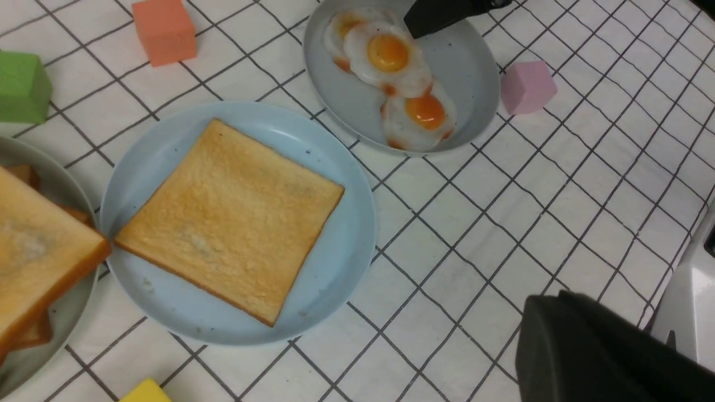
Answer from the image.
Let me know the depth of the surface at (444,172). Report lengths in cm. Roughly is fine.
Roughly 44 cm.
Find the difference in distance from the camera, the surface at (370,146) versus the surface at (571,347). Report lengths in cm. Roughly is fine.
34 cm more distance.
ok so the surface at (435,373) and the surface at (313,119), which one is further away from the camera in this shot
The surface at (313,119) is further.
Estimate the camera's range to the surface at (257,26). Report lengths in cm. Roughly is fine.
The camera is 46 cm from the surface at (257,26).
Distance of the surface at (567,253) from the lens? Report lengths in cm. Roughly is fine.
Estimated at 44 cm.
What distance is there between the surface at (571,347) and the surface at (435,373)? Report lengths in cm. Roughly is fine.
Roughly 29 cm in a straight line.
